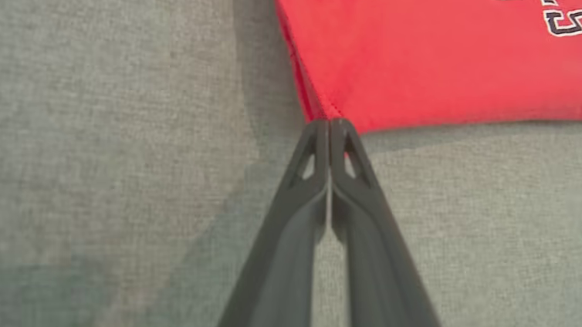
- can see the garment: YES
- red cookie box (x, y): Red cookie box not visible
- depth to pixel (x=539, y=322) (m): 0.185
